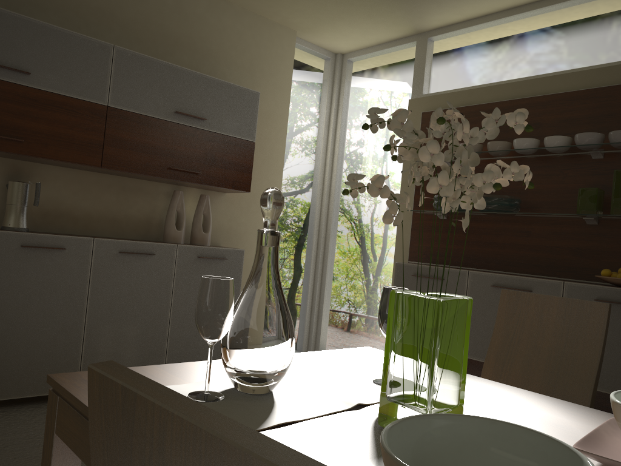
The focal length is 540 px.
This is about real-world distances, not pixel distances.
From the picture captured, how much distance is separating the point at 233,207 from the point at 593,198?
2650mm

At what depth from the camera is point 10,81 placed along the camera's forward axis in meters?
3.02

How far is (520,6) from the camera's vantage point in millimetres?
3951

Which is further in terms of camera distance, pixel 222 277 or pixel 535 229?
pixel 535 229

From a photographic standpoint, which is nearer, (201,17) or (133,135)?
(133,135)

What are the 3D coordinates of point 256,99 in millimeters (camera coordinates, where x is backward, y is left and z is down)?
(-4158, 415, -1034)

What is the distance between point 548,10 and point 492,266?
1.85 metres

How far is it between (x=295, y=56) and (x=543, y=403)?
4301 millimetres

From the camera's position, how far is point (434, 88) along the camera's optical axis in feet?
14.7

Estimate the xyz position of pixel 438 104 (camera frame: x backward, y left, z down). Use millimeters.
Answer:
(-4294, -1019, -1024)

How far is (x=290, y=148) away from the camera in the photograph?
4997mm

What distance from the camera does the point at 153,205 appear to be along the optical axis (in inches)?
157

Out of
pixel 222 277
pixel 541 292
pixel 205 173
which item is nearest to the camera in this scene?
pixel 222 277

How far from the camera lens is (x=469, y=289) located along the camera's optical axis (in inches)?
139

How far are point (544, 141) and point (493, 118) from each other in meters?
2.76

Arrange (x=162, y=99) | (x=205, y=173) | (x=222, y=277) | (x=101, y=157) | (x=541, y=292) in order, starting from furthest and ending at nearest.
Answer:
(x=205, y=173) → (x=162, y=99) → (x=101, y=157) → (x=541, y=292) → (x=222, y=277)

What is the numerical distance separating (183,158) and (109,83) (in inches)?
26.6

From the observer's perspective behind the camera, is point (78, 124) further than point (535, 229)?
No

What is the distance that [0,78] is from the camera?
9.81 ft

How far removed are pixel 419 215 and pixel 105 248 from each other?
2354 millimetres

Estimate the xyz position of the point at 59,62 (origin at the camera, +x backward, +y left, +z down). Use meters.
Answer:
(-3.19, 1.49, -1.01)

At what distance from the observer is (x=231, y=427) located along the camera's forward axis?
0.27 meters

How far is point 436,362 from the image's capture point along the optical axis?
0.91m
